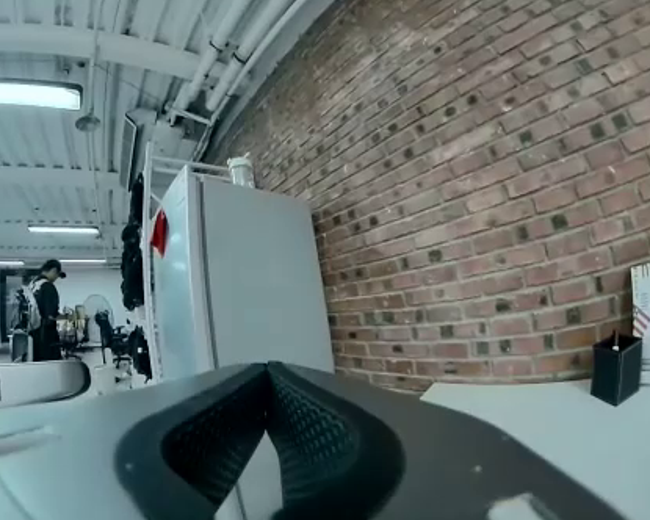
quick q: point column 373, row 248 under 1800 mm from the cam? (Y/N) Answer: Y
what is distance of point column 475, row 187 to the camera
[mm] Answer in a sentence. Answer: The estimated depth of point column 475, row 187 from the camera is 663 mm.
Estimate the distance that separates point column 373, row 248 and point column 312, row 337. [mm] Answer in a sentence. Answer: The segment joining point column 373, row 248 and point column 312, row 337 has a length of 407 mm.
Camera-wise, point column 110, row 162 or point column 274, row 47, which is closer? Answer in a sentence. Answer: Of point column 110, row 162 and point column 274, row 47, the shallower in depth is point column 274, row 47.
depth check: point column 312, row 337 beyond point column 231, row 122? (Y/N) Answer: N
